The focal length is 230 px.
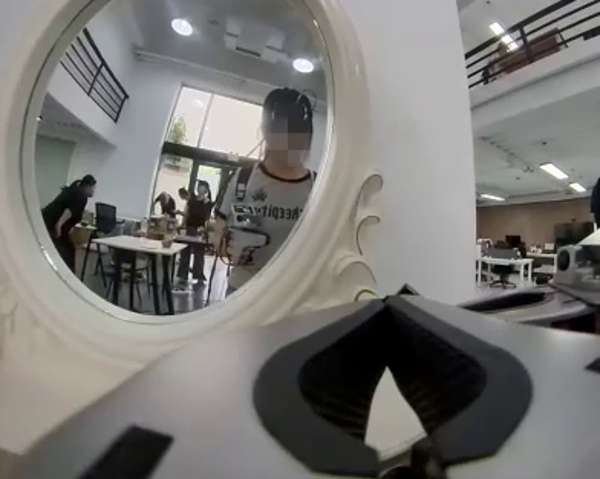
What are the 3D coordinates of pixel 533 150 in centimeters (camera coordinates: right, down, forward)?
(318.6, -113.3, 195.4)

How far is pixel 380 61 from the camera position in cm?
33.7

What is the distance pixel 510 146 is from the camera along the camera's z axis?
82.99 inches

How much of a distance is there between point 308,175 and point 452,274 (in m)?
0.370

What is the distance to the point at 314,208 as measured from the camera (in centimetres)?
29.5

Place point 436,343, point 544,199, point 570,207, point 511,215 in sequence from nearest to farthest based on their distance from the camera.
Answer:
point 436,343
point 570,207
point 544,199
point 511,215

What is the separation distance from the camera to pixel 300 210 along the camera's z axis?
30.9 centimetres

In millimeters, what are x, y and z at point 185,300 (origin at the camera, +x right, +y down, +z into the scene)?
(-140, 76, 291)

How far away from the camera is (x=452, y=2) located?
408 mm

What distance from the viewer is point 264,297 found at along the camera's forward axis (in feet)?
0.921

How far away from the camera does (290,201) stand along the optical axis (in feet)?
1.018

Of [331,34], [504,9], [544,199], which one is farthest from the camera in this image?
[544,199]

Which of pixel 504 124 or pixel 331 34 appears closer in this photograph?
pixel 331 34

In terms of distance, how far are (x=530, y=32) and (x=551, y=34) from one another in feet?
1.003

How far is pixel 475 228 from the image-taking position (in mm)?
453

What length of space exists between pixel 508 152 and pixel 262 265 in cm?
371.5

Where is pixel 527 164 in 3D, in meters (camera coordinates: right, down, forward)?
(3.422, -1.033, 2.267)

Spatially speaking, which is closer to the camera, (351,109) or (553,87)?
(351,109)

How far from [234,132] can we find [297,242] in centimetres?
17.2

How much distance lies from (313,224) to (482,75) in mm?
3252

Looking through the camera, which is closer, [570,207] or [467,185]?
[467,185]

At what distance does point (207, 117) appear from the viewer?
294 mm

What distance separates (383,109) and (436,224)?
252mm
